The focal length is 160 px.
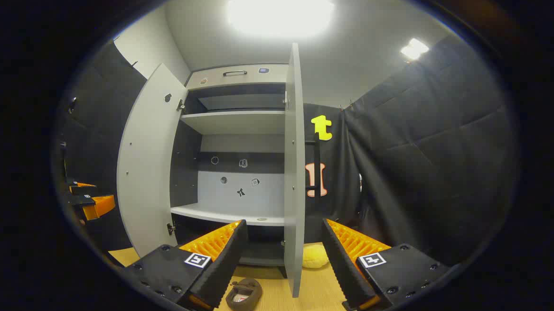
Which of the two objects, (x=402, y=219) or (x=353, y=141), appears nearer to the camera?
(x=402, y=219)

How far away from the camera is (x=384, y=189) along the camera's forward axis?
80.6 cm

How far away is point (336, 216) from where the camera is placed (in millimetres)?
1131

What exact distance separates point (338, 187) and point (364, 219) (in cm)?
39.7

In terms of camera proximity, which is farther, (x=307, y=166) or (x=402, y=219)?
(x=307, y=166)

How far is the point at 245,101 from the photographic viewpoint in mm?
759

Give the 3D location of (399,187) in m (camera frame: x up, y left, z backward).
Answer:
(-0.220, -0.747, -0.682)

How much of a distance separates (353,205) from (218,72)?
4.609 ft

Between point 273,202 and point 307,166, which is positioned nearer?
point 273,202

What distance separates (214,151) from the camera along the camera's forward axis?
803 millimetres

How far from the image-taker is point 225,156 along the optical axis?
0.798 metres

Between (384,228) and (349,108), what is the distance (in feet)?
4.076

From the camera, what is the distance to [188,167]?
0.667m

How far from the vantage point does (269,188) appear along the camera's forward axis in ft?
2.502

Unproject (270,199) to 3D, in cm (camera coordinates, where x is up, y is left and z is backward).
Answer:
(-25.8, 3.6, -74.8)

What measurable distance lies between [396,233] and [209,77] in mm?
1462

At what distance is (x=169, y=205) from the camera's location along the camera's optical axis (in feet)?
1.520
